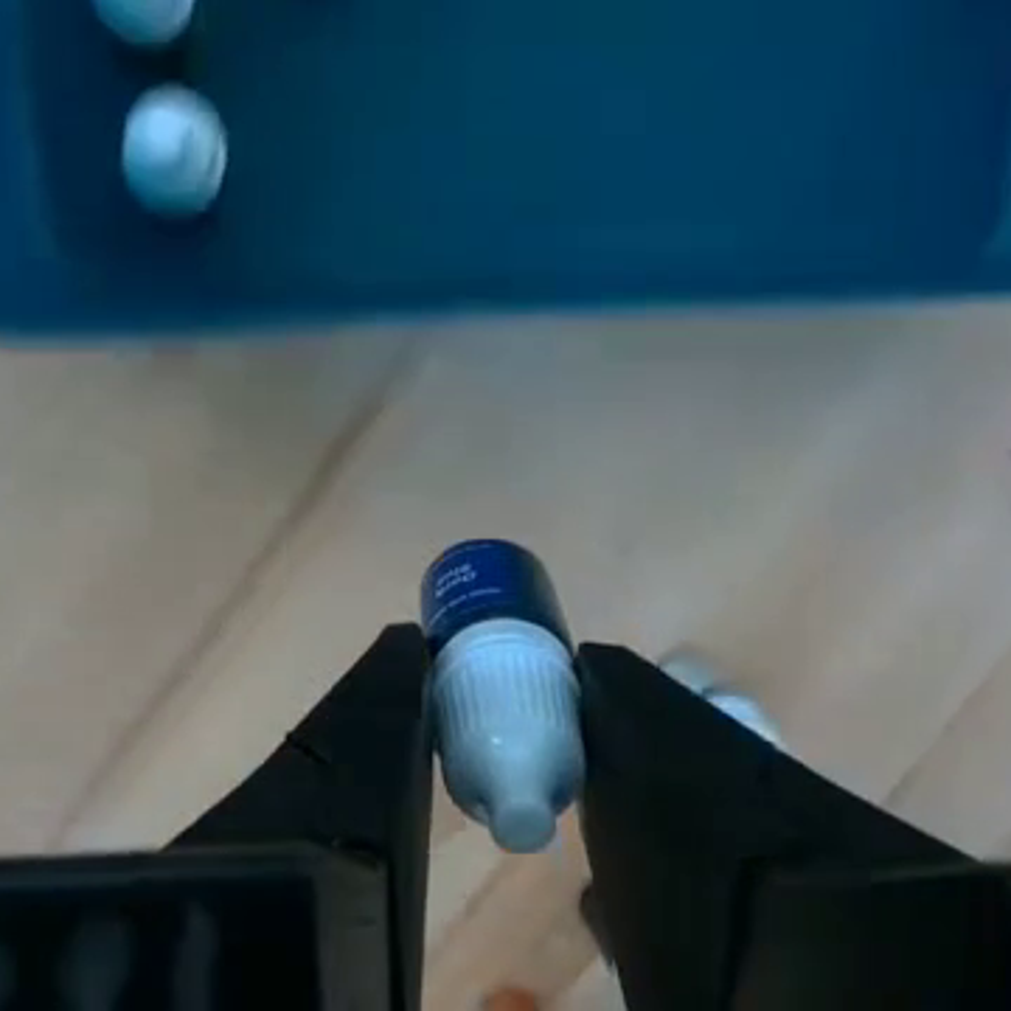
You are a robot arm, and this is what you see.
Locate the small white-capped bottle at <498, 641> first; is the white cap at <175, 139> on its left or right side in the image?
left
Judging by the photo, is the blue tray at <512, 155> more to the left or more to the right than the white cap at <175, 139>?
right
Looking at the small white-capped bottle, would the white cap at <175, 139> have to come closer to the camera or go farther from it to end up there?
closer
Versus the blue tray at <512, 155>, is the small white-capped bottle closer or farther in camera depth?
closer
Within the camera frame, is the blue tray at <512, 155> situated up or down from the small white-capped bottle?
up
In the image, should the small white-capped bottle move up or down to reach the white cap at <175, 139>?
up
